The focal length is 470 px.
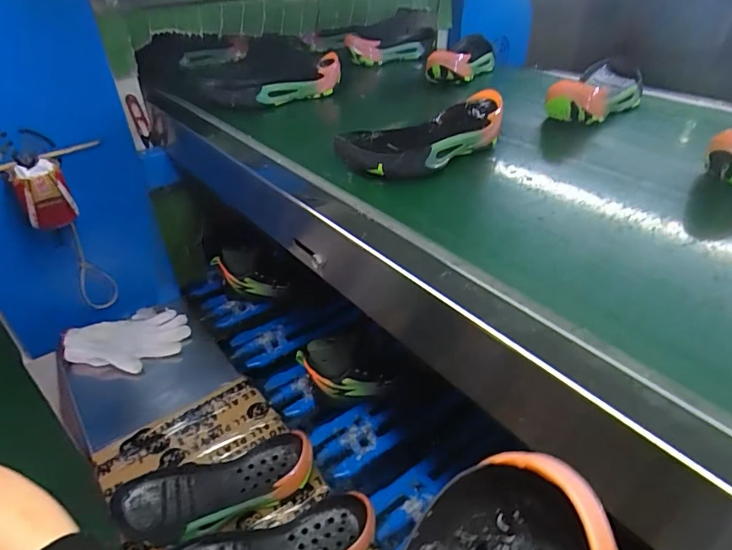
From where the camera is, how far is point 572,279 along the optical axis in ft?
1.232

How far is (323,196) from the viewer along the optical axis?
494 mm

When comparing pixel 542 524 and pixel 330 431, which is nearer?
pixel 542 524

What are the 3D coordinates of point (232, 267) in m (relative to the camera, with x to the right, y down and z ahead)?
(-0.271, -0.015, 0.947)

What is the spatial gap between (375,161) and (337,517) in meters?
0.425

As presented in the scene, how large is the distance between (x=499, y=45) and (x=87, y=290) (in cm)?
113.3

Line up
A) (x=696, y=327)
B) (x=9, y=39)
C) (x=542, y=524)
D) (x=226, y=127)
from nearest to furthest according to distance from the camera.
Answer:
1. (x=542, y=524)
2. (x=696, y=327)
3. (x=226, y=127)
4. (x=9, y=39)

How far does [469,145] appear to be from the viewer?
56.6cm

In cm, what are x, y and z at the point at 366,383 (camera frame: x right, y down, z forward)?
(0.1, 17.1, 73.6)

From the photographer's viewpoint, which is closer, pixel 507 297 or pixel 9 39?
pixel 507 297

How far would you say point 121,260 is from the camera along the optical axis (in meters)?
0.918

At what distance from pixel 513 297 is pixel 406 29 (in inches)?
36.30

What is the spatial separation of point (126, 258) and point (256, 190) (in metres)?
0.499

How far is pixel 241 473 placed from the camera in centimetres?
62.4

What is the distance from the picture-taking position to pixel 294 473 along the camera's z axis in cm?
60.1

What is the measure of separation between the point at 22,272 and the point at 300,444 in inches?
22.58

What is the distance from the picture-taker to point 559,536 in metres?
0.199

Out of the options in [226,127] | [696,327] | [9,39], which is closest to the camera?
[696,327]

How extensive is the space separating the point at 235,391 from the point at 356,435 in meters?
0.207

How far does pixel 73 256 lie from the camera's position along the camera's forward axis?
805mm

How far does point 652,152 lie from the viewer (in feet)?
1.961

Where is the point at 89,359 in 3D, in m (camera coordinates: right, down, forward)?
(-0.473, 0.145, 0.802)

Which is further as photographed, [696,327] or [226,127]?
[226,127]
